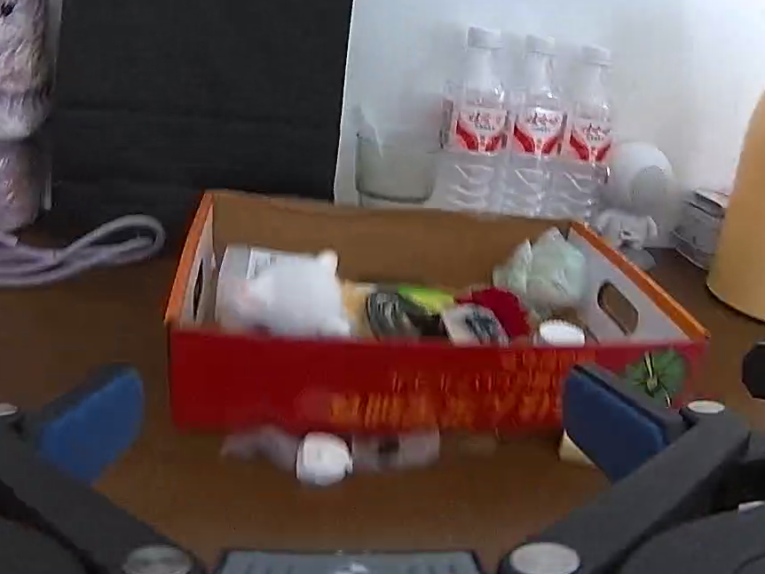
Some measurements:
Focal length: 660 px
Accounting for perspective, the smaller of the black paper bag located at 205,26 and the white plush toy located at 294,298 is the white plush toy.
In the camera's frame, moving the cardboard box located at 224,378 to where the black paper bag located at 205,26 is takes 2.2 inches left, 9.4 inches up and 7.6 inches forward.
the black paper bag located at 205,26 is the destination; in depth from the camera, the white plush toy goes farther
Considering only the image's vertical axis, the way the black paper bag located at 205,26 lies from the white plush toy is up.
